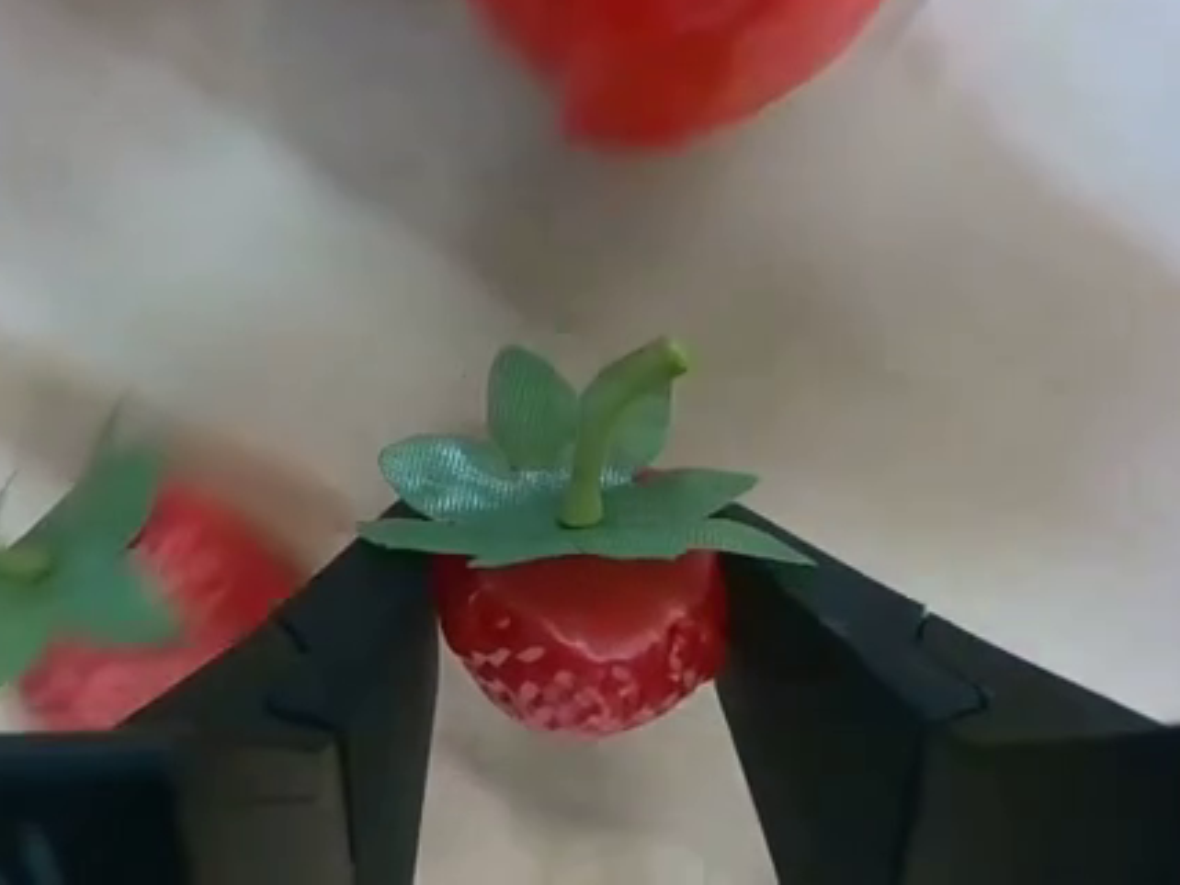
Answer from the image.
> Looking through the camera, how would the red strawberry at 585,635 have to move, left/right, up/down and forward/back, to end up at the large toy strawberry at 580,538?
0.0 inches left; 0.3 inches up; 0.2 inches forward
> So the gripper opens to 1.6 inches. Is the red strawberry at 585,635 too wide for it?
nope
